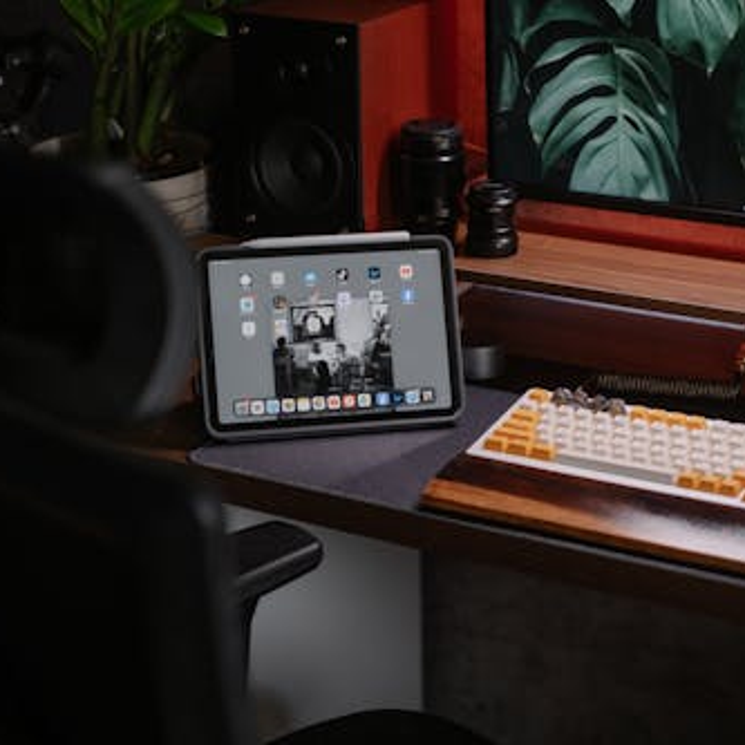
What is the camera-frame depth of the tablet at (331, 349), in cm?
208.0
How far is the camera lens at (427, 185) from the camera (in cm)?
228.1
